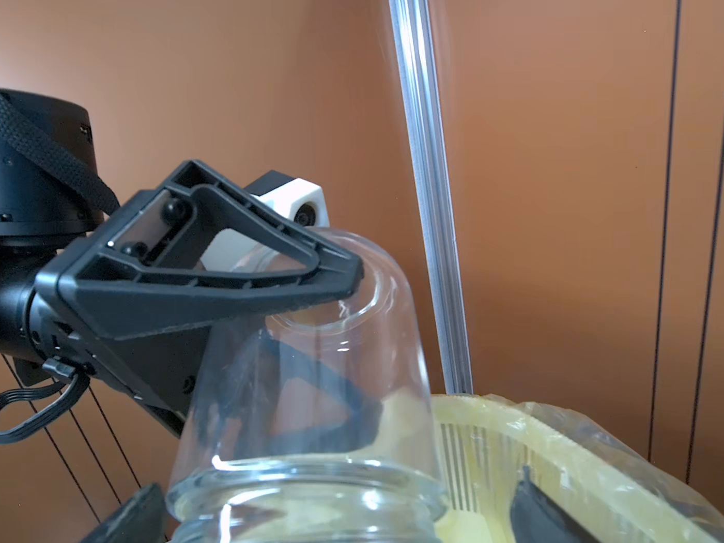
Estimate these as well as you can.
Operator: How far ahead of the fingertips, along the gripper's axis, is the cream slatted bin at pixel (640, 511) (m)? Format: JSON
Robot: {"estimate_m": 0.050}
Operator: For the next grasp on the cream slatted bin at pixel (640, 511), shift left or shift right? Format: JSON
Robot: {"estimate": "right"}
